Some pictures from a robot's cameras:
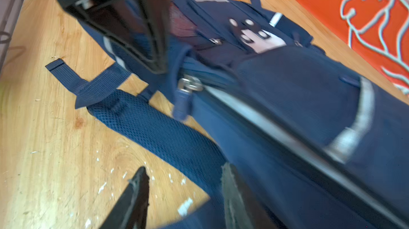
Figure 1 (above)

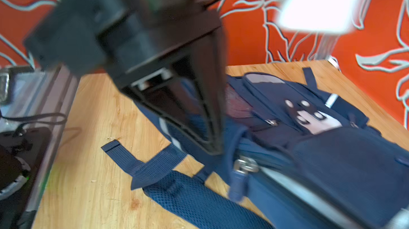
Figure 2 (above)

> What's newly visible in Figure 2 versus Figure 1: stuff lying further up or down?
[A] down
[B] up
[B] up
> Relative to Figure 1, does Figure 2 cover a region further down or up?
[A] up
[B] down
[A] up
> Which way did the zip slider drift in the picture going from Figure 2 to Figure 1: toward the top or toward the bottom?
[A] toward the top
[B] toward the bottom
[A] toward the top
